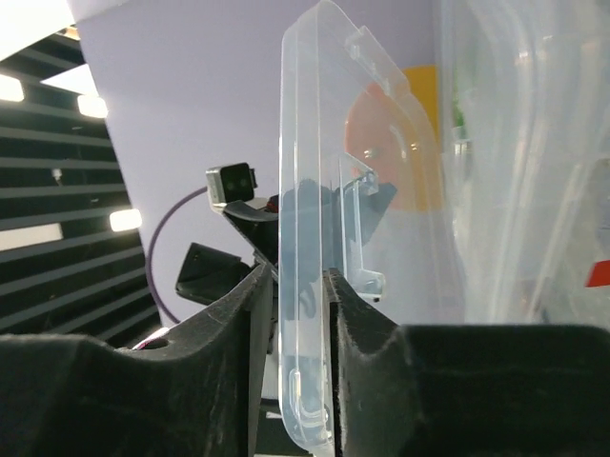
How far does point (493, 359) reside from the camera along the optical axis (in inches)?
1.27

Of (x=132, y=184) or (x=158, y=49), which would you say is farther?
(x=132, y=184)

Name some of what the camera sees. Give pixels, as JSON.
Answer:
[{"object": "clear lid", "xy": [302, 171]}]

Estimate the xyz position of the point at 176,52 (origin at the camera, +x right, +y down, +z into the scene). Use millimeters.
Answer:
(-312, -399, 858)

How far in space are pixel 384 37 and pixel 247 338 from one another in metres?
0.782

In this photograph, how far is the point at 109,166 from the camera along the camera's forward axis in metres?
2.614

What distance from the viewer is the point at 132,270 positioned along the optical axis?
2740 millimetres

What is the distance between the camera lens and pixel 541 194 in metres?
0.115

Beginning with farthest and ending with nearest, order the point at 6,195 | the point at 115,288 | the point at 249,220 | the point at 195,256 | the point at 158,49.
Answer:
the point at 115,288 > the point at 6,195 > the point at 158,49 > the point at 195,256 > the point at 249,220

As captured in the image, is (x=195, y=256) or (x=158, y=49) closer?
(x=195, y=256)

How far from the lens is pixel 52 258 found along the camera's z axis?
2218 millimetres

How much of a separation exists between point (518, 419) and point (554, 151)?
0.100 m

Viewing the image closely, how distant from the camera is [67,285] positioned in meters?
2.289

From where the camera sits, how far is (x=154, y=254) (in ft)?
3.316

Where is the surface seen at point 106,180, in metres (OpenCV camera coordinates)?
(-1.428, -0.315, 2.581)

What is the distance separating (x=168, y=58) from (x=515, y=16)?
91.6cm

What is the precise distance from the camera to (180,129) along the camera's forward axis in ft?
2.953

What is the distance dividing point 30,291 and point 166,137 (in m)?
1.817
